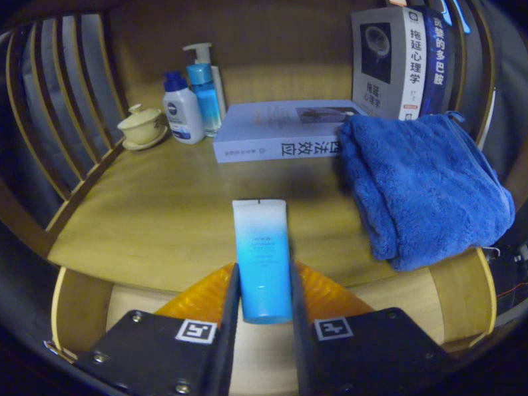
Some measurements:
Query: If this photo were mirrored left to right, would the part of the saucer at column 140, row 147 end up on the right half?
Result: yes
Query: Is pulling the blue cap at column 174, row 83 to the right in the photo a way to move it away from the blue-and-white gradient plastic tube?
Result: no
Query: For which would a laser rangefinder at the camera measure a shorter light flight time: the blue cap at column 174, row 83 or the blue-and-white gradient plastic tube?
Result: the blue-and-white gradient plastic tube
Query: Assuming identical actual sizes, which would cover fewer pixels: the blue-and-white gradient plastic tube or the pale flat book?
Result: the pale flat book
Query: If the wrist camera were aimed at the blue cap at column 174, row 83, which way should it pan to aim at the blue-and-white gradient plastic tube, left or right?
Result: right
